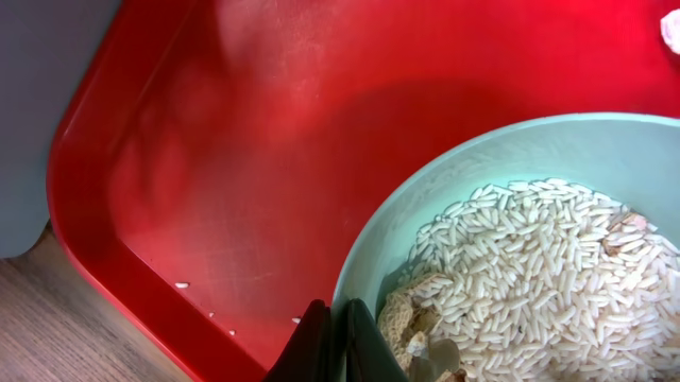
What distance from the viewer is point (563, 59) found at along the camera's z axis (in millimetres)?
115

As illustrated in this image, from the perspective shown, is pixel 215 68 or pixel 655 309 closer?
pixel 655 309

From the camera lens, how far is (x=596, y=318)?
100mm

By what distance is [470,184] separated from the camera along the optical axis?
108 millimetres

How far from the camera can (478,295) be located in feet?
0.350

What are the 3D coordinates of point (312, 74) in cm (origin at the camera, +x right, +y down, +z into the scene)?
(-0.9, -4.5, 13.4)

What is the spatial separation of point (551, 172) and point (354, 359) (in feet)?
0.271

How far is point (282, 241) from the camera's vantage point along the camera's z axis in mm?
138

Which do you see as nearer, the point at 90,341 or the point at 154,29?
the point at 154,29

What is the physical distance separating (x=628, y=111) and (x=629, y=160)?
2.8 centimetres

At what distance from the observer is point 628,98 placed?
11.1 cm

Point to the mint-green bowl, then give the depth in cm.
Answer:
(425,224), 11.3 cm

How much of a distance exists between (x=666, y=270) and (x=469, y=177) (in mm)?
61

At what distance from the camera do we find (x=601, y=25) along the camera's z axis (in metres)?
0.112

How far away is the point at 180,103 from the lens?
0.479 feet

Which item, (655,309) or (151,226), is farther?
(151,226)

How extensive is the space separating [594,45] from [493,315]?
9.5 cm

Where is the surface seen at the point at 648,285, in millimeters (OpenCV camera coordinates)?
(90, 28, 98)
